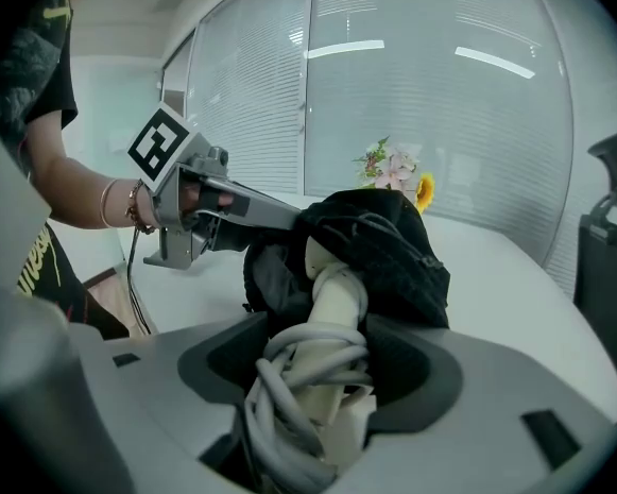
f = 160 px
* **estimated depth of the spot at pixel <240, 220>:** 14.3 cm.
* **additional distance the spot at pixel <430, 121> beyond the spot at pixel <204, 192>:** 21.0 cm.
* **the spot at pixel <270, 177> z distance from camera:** 71.6 cm.
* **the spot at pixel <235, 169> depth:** 81.6 cm.
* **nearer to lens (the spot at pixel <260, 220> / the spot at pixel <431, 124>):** The spot at pixel <260, 220>.
